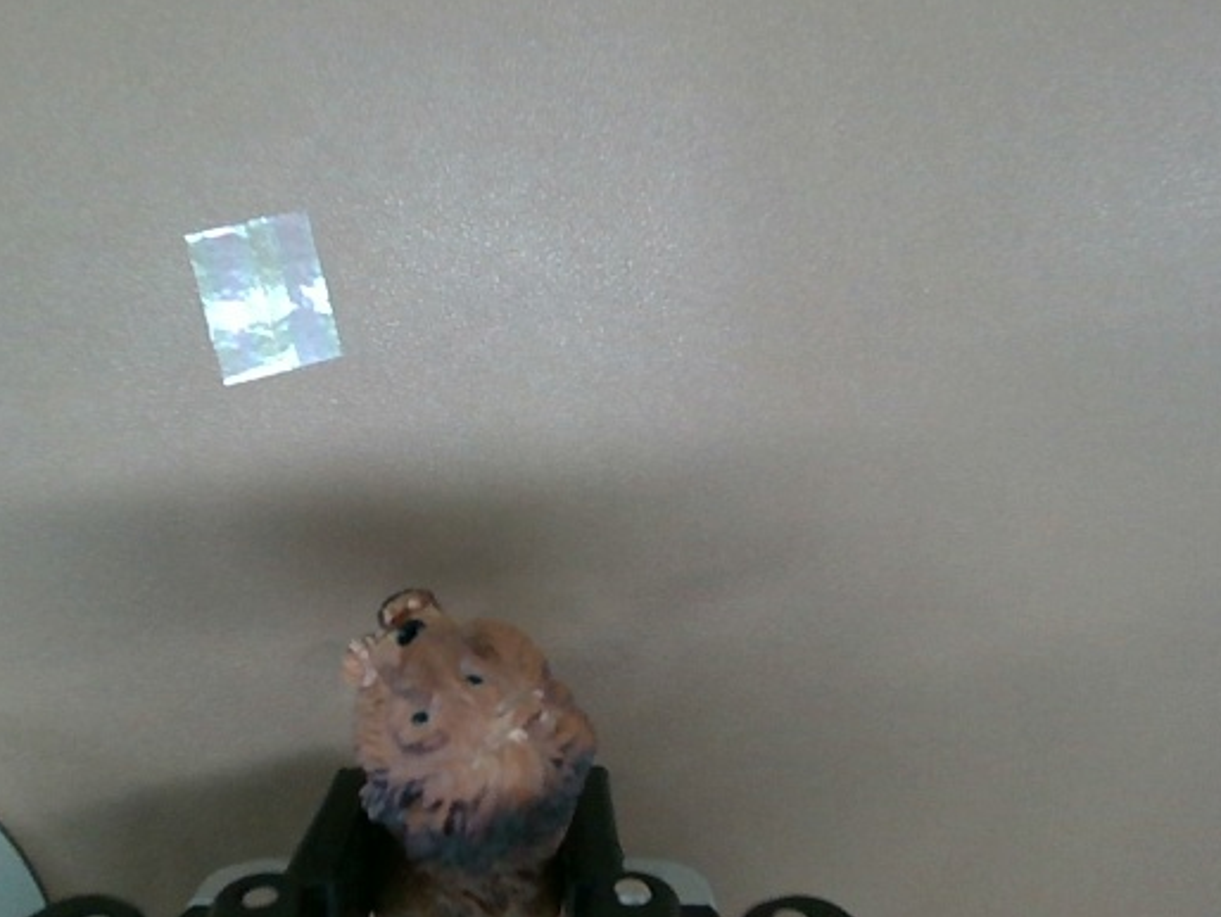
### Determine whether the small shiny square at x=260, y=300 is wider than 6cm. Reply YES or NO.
NO

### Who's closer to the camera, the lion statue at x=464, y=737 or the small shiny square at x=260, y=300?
That's the lion statue.

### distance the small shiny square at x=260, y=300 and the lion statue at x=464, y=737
They're about 10cm apart.

